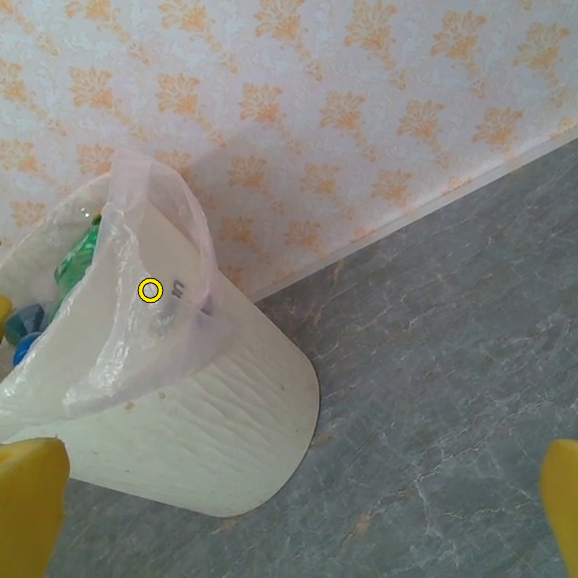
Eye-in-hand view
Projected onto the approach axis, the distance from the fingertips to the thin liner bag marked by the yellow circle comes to 21.6 centimetres.
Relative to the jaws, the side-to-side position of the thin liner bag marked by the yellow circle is 10.5 centimetres to the left.
